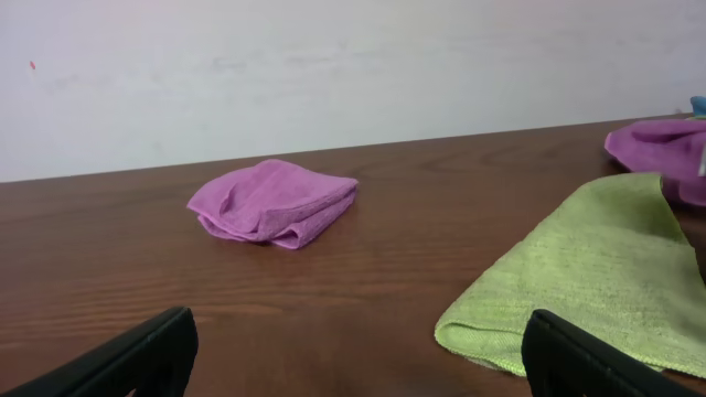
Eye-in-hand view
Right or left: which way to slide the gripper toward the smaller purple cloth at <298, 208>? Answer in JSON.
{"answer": "left"}

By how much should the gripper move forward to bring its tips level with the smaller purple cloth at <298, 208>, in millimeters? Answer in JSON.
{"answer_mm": 284}

